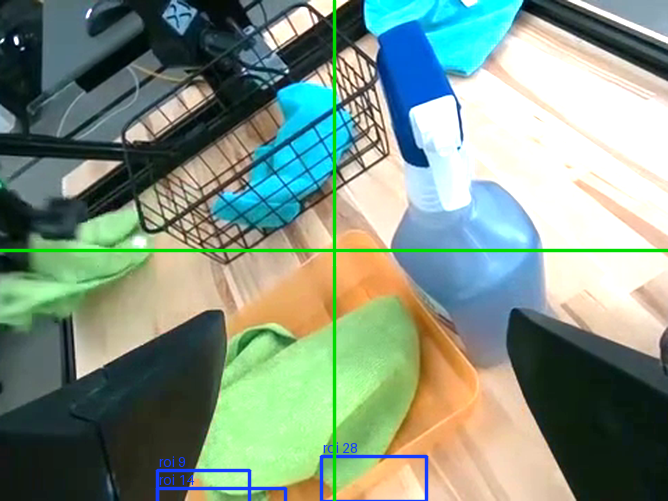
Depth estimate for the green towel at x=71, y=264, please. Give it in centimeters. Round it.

about 53 centimetres

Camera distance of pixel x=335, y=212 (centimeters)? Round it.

about 53 centimetres

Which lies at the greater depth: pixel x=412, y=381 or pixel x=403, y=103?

pixel x=412, y=381

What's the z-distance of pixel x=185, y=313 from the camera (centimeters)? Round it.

about 54 centimetres

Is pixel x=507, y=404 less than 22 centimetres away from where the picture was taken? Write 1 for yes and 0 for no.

0

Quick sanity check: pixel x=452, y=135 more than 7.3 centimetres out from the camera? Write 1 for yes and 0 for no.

1

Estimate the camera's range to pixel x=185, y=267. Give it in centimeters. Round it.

about 58 centimetres

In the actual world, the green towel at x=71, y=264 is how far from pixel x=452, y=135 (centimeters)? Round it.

about 52 centimetres

